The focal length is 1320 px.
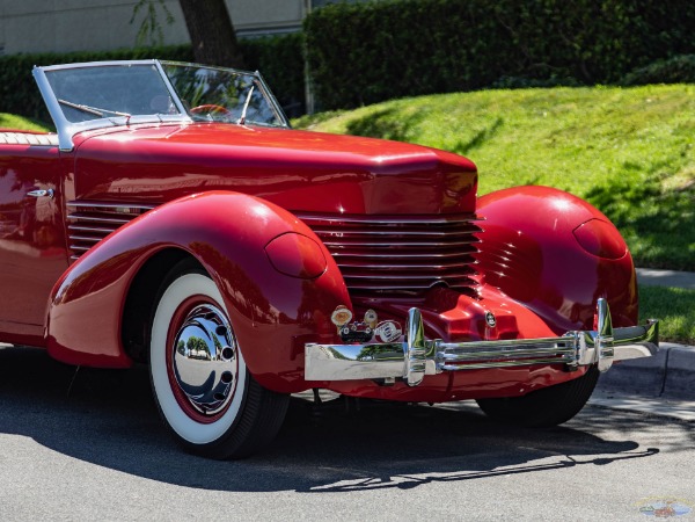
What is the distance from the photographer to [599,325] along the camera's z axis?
5.93 meters

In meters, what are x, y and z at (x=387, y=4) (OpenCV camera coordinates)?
(0.55, -3.54, 18.17)

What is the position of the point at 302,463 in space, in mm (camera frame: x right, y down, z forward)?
(-191, 867, 5645)

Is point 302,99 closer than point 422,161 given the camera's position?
No

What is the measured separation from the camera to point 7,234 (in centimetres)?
689

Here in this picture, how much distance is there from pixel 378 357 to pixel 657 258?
6308mm

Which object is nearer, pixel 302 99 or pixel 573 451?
pixel 573 451

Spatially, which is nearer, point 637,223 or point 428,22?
point 637,223

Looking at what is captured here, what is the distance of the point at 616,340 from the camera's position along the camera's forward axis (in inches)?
239

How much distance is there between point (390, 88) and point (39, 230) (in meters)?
12.0

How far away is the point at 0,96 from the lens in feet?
80.5

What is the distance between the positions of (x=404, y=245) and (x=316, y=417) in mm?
1207

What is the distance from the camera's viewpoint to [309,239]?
214 inches

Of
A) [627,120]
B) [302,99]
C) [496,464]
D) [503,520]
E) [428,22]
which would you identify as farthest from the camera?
[302,99]

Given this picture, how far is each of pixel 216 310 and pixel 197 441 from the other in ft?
1.88

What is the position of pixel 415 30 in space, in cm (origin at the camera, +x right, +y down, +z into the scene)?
(92, -313, 1791)

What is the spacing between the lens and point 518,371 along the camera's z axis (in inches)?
228

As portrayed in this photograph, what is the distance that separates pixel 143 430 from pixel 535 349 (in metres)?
1.92

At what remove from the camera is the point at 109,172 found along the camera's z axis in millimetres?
6492

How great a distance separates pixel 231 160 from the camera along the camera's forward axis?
606cm

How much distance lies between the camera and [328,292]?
17.6 ft

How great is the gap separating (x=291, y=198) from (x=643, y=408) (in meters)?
2.43

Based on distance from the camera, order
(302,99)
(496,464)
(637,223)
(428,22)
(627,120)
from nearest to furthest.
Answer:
(496,464)
(637,223)
(627,120)
(428,22)
(302,99)
